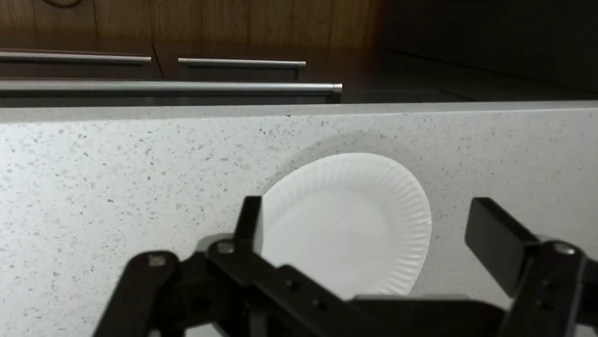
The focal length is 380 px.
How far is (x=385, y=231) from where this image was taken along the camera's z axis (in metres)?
0.39

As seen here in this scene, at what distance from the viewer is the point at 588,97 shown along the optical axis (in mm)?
616

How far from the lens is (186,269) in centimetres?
11.3

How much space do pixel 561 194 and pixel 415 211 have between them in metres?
0.23

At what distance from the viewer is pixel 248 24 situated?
110.6 cm

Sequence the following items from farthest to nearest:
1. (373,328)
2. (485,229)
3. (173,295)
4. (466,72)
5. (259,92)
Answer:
(466,72) > (259,92) > (485,229) > (173,295) > (373,328)

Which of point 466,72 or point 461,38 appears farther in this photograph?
point 461,38

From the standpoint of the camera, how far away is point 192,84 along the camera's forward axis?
33.2cm

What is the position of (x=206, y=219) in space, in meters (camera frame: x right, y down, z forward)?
(-0.075, 0.041, 0.308)

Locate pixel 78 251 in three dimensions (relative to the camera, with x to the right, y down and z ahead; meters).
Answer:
(-0.163, 0.062, 0.279)

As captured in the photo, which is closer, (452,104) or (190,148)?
(190,148)

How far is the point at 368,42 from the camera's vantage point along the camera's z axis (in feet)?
4.13

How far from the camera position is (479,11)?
828 mm

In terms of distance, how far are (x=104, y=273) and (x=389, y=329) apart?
0.28 metres

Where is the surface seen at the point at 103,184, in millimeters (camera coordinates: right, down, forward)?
(-138, 11, 267)

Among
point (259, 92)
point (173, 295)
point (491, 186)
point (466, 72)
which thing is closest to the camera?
point (173, 295)

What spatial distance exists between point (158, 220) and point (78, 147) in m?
0.08

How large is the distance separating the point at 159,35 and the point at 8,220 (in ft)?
2.95

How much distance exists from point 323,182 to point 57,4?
37.82 inches

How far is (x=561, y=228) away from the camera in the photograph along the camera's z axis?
506 mm

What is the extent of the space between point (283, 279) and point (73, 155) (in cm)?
22.0

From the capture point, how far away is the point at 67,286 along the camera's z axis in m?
0.29

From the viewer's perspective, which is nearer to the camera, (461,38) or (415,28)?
(461,38)
